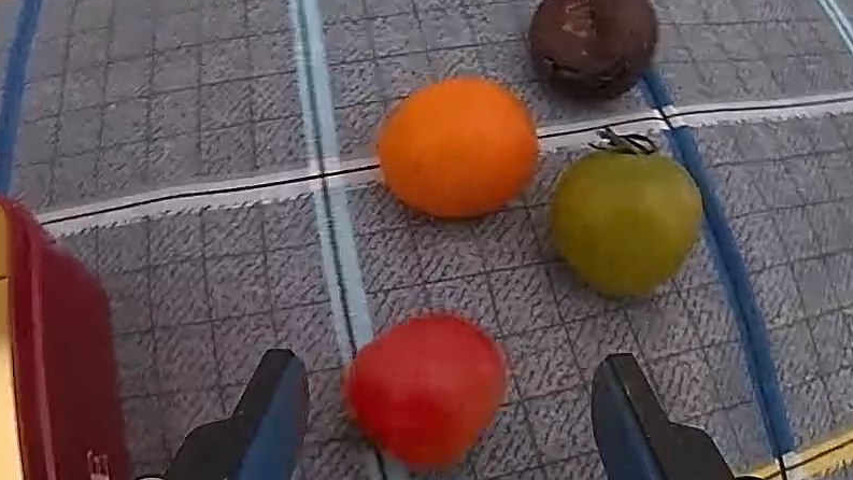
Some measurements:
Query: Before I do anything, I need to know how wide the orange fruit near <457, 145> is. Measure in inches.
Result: Something like 1.6 inches.
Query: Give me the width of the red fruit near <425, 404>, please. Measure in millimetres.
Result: Looks like 31 millimetres.
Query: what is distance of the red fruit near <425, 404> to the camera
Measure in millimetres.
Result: 126 millimetres or so.
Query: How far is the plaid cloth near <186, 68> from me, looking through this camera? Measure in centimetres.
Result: About 19.5 centimetres.
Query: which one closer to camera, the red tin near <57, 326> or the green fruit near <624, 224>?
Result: The red tin is closest.
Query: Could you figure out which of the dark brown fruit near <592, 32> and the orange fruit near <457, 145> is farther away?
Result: The dark brown fruit, it's more distant.
